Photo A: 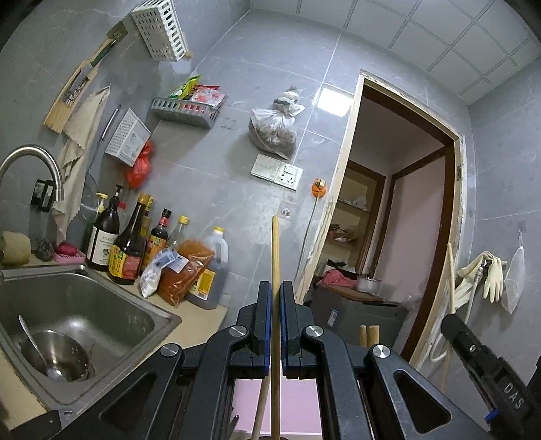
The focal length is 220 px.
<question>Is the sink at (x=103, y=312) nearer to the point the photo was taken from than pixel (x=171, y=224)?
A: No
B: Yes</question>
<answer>B</answer>
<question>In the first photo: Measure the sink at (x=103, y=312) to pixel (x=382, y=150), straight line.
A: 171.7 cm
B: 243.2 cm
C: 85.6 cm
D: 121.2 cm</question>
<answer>B</answer>
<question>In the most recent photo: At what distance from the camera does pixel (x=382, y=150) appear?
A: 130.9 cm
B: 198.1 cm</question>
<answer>B</answer>
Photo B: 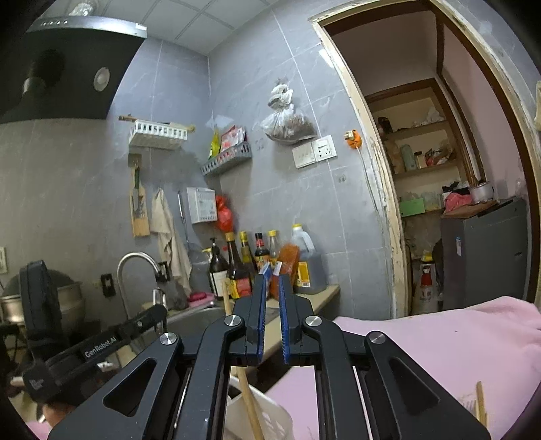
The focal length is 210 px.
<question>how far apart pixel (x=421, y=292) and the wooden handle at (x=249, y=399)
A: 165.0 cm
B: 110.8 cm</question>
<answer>A</answer>
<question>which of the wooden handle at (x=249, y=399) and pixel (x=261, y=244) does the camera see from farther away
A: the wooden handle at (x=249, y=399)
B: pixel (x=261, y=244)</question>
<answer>B</answer>
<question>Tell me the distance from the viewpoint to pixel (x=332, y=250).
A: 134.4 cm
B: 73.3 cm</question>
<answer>B</answer>
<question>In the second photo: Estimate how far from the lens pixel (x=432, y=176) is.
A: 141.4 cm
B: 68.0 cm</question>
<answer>A</answer>
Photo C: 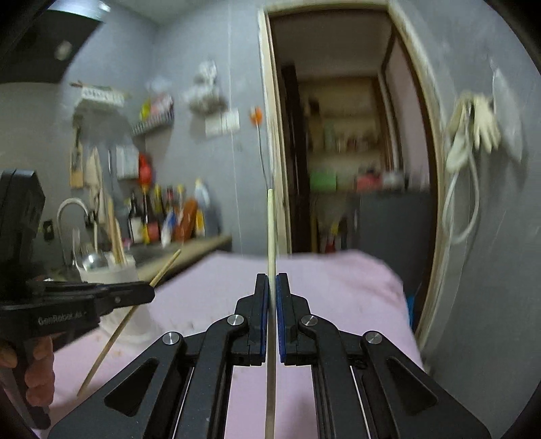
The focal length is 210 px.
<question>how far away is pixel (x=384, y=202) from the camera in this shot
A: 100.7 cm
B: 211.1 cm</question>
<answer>A</answer>
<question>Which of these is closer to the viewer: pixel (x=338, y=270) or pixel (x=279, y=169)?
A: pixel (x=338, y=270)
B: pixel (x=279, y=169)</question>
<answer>A</answer>
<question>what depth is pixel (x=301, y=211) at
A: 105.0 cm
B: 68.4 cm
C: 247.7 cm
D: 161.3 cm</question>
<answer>D</answer>
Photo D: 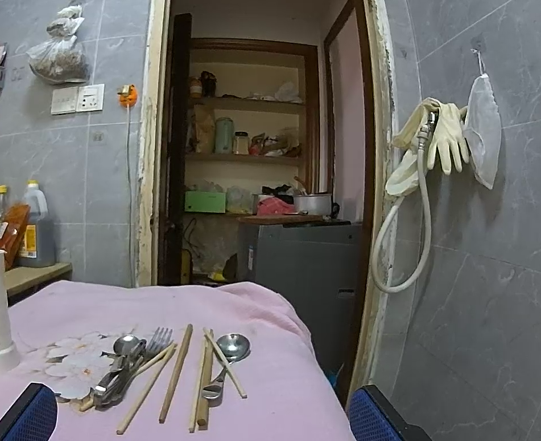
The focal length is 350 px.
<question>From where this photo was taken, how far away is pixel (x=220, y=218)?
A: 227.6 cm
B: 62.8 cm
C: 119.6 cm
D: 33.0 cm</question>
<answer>A</answer>
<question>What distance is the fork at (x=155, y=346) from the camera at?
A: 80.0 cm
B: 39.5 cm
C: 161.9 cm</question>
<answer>B</answer>
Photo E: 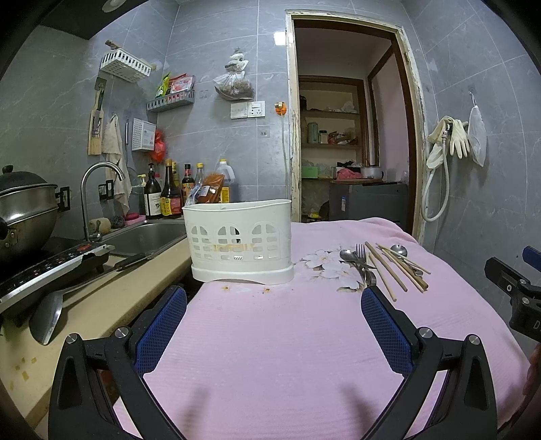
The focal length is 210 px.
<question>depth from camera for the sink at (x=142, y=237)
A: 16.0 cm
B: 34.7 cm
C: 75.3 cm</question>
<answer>C</answer>
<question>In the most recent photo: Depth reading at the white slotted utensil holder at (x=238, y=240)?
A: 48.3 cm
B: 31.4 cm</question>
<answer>B</answer>
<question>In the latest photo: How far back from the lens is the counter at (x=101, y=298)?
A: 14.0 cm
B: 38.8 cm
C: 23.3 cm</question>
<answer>C</answer>
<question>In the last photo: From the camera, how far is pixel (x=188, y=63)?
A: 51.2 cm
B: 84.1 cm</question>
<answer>B</answer>
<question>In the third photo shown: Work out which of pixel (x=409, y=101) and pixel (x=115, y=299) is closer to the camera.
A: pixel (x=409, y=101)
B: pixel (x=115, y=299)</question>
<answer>B</answer>
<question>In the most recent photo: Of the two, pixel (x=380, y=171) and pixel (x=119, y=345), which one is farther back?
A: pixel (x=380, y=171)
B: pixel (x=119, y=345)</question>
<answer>A</answer>
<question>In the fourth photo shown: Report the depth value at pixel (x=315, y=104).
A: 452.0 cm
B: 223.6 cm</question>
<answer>B</answer>
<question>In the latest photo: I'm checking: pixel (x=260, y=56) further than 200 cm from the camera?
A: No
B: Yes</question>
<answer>A</answer>
